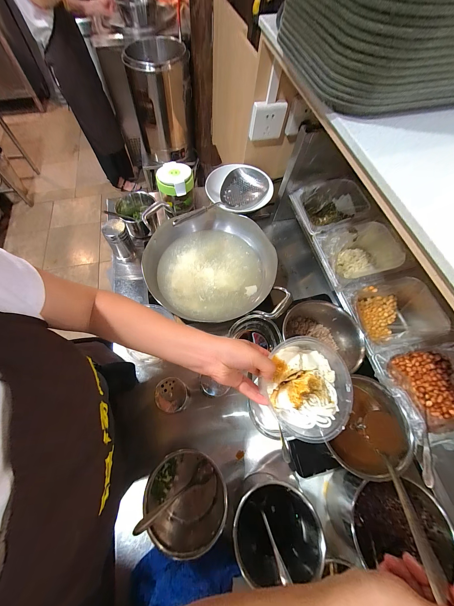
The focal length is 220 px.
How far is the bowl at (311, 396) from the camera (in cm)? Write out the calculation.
Opposite edges: (305, 336), (306, 442)
True size ~ 16.6 cm
Apparent size = sqrt((306 - 305)**2 + (442 - 336)**2) = 106 px
Depth = focal length * true size / apparent size = 220 * 16.6 / 106 = 34.5 cm
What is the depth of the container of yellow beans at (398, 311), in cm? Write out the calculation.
Opposite edges: (355, 319), (439, 303)
True size ~ 19.5 cm
Apparent size = sqrt((439 - 355)**2 + (319 - 303)**2) = 86 px
Depth = focal length * true size / apparent size = 220 * 19.5 / 86 = 49.9 cm
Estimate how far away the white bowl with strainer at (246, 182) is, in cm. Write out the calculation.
Opposite edges: (205, 188), (273, 188)
True size ~ 23.0 cm
Apparent size = 273 - 205 = 68 px
Depth = focal length * true size / apparent size = 220 * 23.0 / 68 = 74.4 cm
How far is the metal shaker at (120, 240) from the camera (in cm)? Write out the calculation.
Opposite edges: (109, 218), (128, 261)
True size ~ 13.4 cm
Apparent size = sqrt((128 - 109)**2 + (261 - 218)**2) = 47 px
Depth = focal length * true size / apparent size = 220 * 13.4 / 47 = 62.7 cm
